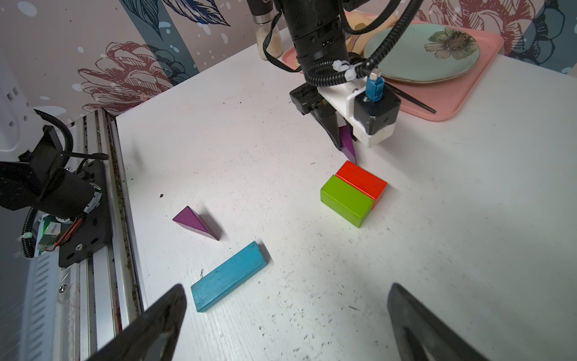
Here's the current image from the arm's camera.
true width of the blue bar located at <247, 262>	0.032 metres
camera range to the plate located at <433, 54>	0.399 metres
